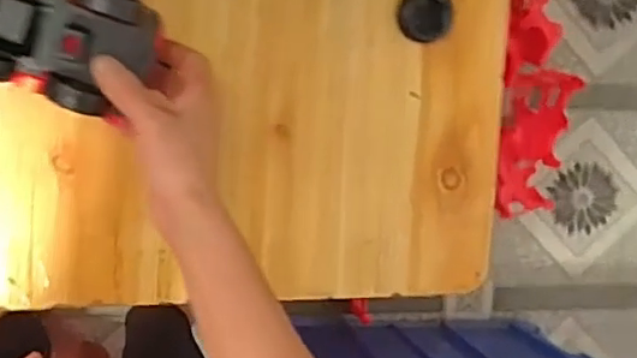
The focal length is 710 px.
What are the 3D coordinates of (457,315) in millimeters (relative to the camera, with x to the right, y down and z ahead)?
(237, 236, 1299)

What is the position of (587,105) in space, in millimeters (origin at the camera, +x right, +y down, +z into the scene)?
(477, -135, 1338)

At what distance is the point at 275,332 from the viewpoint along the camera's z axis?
409 mm

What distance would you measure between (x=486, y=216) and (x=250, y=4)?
28.9cm

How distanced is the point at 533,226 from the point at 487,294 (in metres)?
0.15

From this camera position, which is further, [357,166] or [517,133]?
[517,133]

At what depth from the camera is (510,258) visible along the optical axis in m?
1.32

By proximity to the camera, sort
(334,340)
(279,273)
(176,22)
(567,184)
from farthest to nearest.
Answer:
1. (567,184)
2. (334,340)
3. (279,273)
4. (176,22)

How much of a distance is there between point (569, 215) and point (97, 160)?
38.74 inches

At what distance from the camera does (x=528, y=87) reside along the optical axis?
1222mm

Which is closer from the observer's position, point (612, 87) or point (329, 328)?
point (329, 328)

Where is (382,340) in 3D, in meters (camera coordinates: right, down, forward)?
(0.101, 0.261, 1.199)

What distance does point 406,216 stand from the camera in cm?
65.7

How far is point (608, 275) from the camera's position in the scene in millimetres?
1377

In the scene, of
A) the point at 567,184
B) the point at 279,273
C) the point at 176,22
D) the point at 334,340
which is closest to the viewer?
the point at 176,22

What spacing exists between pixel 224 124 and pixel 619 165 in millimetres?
958

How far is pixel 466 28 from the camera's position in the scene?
636 millimetres

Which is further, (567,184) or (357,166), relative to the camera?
(567,184)

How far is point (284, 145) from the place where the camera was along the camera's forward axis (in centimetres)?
61.4

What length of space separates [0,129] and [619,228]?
114.0 cm

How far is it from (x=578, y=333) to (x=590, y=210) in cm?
22.3

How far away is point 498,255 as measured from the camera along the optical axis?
1.31m

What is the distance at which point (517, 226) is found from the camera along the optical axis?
1.31 meters
